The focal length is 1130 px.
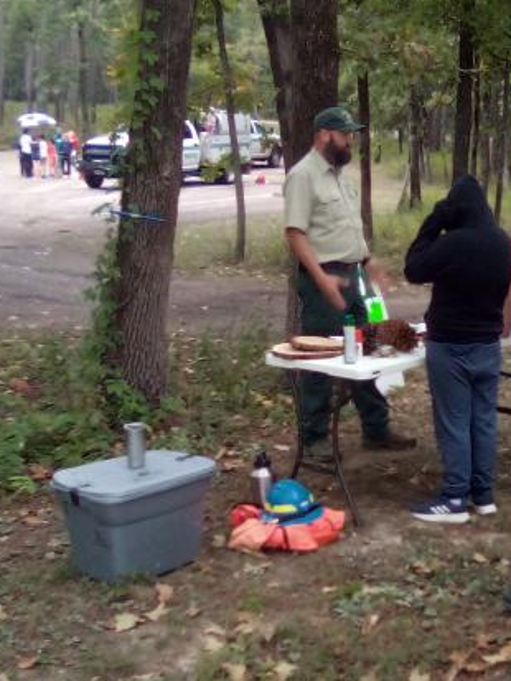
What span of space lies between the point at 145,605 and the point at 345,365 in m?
1.49

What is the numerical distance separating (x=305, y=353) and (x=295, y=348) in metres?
0.10

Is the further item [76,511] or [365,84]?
[365,84]

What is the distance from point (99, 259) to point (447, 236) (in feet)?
9.35

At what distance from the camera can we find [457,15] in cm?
1283

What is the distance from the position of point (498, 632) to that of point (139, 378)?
3.55 m

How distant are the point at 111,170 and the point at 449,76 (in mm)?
7539

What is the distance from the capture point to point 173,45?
7196 millimetres

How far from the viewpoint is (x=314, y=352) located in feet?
19.2

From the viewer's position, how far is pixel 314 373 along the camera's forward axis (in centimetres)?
640

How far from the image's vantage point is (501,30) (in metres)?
12.9

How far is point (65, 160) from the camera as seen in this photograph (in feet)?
125

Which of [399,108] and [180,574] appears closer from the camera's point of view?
[180,574]

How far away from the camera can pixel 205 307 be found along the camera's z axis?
13.3 metres

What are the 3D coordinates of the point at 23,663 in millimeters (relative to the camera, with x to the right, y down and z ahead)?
(-915, 1287, 4588)

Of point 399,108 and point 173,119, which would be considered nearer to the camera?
point 173,119

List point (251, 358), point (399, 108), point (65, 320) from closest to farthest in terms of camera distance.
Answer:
point (251, 358), point (65, 320), point (399, 108)

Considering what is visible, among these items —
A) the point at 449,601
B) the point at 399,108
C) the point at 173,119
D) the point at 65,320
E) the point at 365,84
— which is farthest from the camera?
the point at 399,108

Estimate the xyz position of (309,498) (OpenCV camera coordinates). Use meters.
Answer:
(0.27, 0.80, 5.72)

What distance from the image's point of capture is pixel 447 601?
482 cm

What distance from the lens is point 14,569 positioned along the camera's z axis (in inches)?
217

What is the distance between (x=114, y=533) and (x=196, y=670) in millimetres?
928

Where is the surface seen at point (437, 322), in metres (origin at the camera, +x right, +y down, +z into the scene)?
(0.88, -0.09, 5.45)
